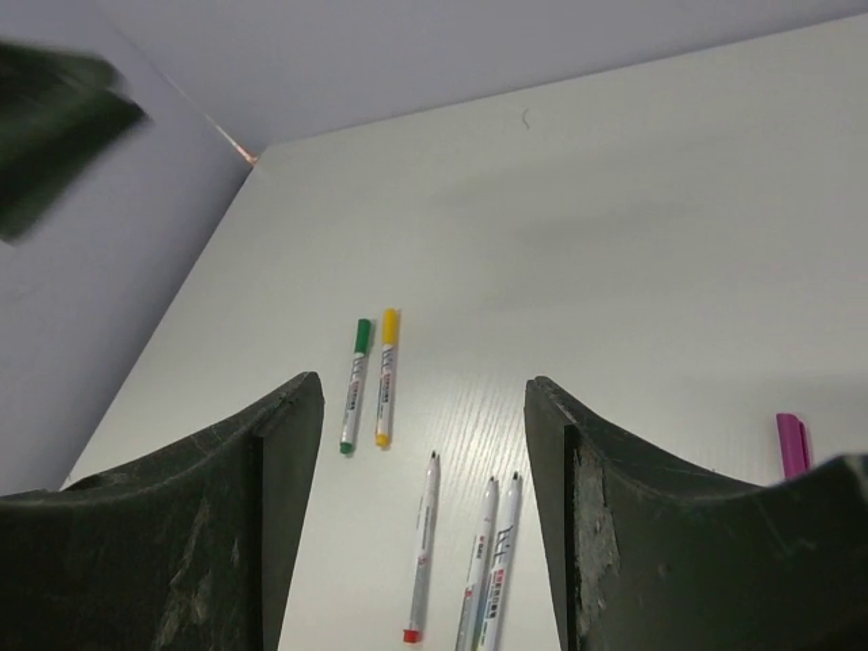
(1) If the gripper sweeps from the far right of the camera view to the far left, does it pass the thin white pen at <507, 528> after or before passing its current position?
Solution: before
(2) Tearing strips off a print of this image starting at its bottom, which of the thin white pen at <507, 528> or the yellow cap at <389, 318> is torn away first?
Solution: the thin white pen
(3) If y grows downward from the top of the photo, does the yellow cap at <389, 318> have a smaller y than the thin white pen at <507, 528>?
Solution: yes
